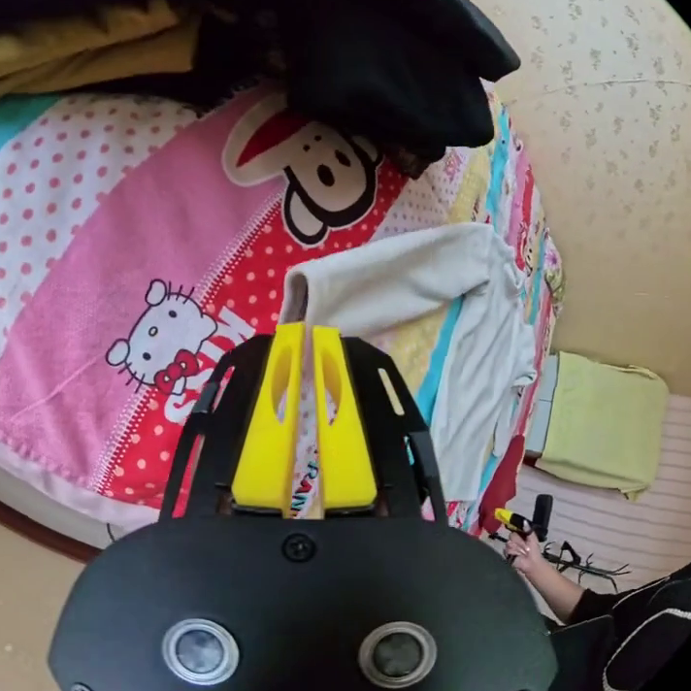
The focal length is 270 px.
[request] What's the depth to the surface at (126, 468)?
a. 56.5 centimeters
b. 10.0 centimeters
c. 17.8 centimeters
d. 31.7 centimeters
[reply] c. 17.8 centimeters
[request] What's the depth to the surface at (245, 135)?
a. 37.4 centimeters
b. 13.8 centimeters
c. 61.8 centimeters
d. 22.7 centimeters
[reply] d. 22.7 centimeters
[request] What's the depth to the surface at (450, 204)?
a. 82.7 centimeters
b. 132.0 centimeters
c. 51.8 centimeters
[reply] c. 51.8 centimeters
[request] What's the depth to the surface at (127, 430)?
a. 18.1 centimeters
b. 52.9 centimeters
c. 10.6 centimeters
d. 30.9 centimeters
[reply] a. 18.1 centimeters
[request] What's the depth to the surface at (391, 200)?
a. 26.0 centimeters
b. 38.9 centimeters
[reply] b. 38.9 centimeters
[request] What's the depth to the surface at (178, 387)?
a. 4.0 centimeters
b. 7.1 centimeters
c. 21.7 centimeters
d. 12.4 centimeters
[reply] c. 21.7 centimeters
